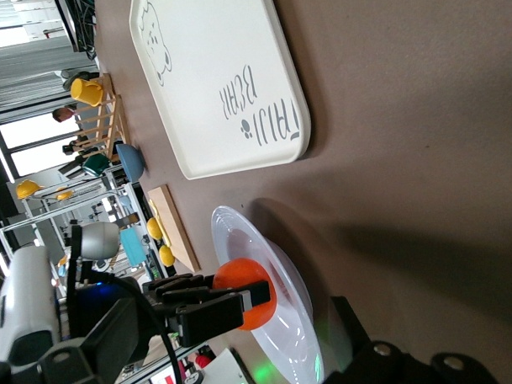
approach-axis distance from the gripper tips to the plate at (x=287, y=339):
19.6 centimetres
approach-axis distance from the gripper tips to the orange at (x=239, y=272):
18.1 centimetres
the plate at (x=287, y=339) lateral side vs the fingertips:
Right
wrist frame vert delta from the tool axis to the plate at (x=287, y=339):
14.5 centimetres down
